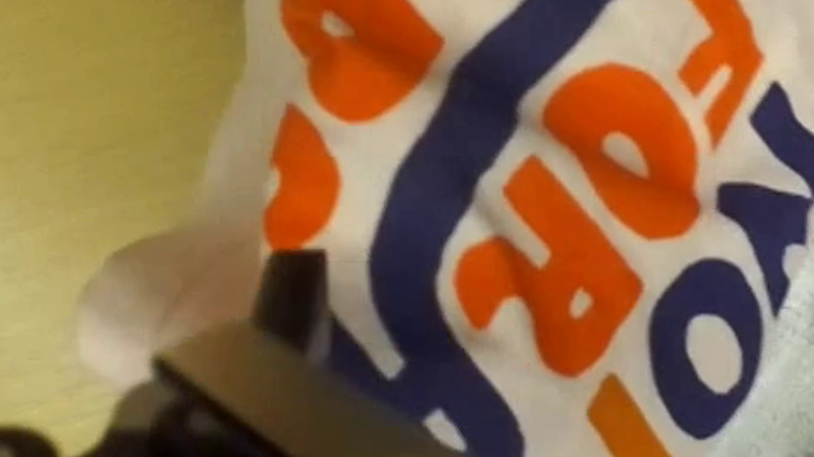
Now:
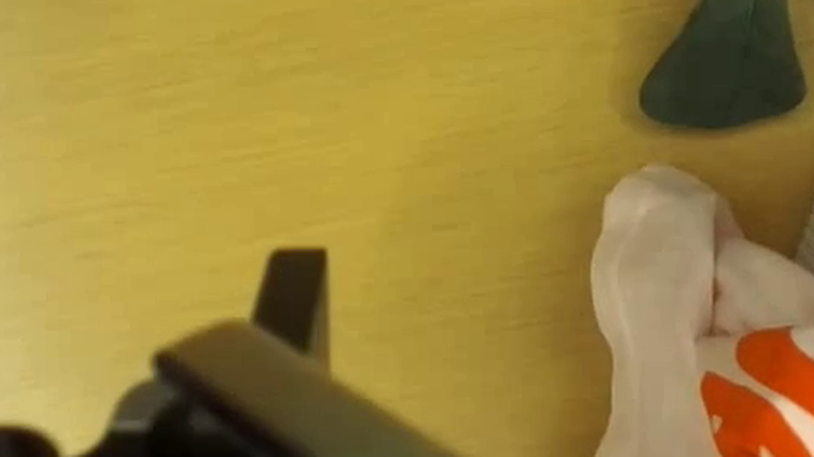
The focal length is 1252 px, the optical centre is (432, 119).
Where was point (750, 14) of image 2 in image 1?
out of view
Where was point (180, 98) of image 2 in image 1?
out of view
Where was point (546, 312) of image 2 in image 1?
out of view
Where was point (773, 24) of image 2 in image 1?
out of view
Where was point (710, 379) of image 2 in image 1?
out of view
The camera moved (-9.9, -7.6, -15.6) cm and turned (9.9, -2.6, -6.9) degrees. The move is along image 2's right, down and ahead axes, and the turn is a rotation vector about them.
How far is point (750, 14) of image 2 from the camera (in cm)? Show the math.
Match in image 1: out of view, so can't triangulate
Estimated depth ≈ 46.9 cm
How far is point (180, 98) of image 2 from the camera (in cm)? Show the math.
Match in image 1: out of view, so can't triangulate
Estimated depth ≈ 54.3 cm
